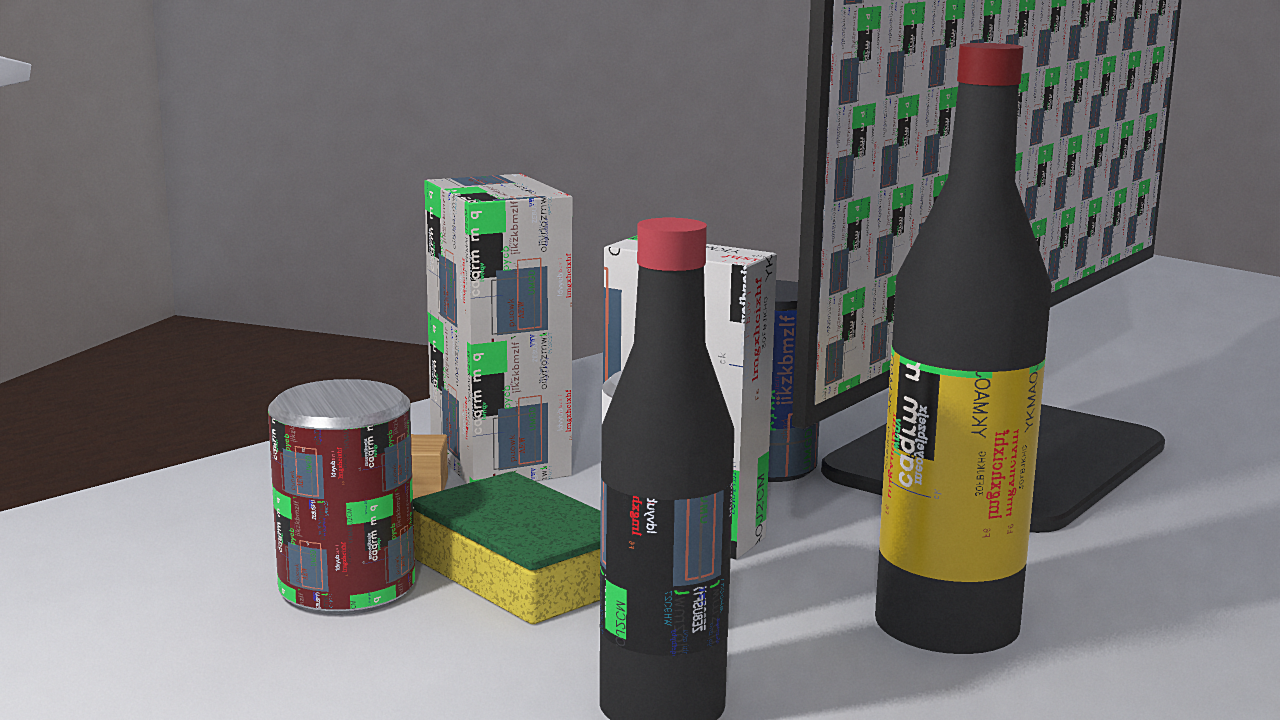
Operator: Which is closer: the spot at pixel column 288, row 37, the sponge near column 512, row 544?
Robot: the sponge near column 512, row 544
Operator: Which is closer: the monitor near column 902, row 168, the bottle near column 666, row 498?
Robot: the bottle
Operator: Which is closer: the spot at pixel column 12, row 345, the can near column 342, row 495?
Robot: the can near column 342, row 495
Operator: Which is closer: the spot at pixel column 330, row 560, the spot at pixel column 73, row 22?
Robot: the spot at pixel column 330, row 560
